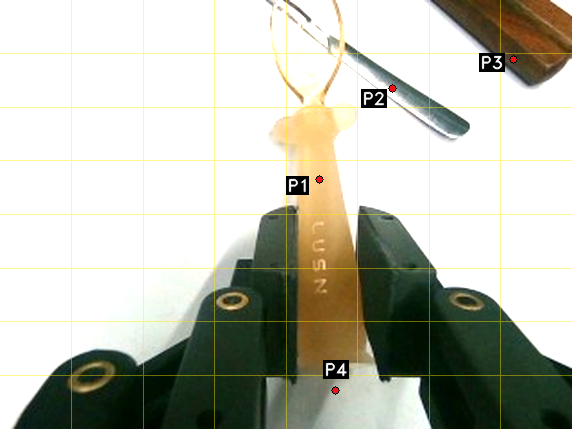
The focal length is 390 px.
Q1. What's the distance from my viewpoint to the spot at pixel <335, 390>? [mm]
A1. ~102 mm.

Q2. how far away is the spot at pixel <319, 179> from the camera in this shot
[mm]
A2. ~100 mm.

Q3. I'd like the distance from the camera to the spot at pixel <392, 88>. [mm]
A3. ~144 mm.

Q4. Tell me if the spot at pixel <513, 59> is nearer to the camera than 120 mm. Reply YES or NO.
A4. NO.

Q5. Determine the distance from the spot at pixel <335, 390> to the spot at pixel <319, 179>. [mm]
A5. ~56 mm.

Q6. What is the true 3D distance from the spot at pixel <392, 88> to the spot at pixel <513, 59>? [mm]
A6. ~50 mm.

